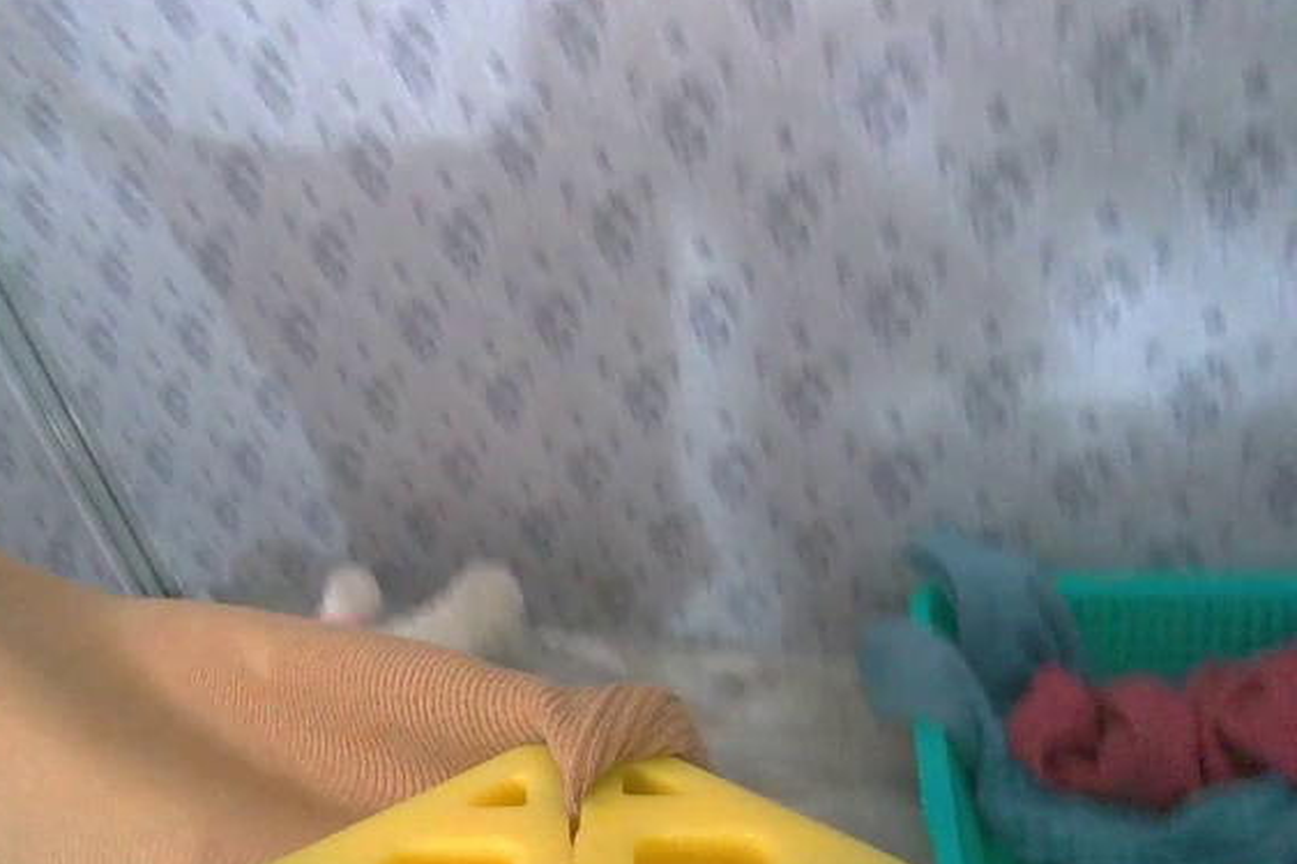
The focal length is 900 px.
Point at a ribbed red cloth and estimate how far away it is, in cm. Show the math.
Pixel: (1141, 740)
Opposite edges: (1151, 678), (1160, 809)
Span in pixels = sqrt((1160 - 1151)^2 + (809 - 678)^2) = 131 px
Real span: about 7.6 cm
Distance = focal length * real span / span in pixels = 900 * 7.6 / 131 = 52.2 cm
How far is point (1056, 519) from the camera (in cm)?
60.3
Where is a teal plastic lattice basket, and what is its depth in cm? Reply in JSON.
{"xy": [1146, 620], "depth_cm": 57.2}
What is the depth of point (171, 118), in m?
0.68
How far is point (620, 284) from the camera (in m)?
0.62
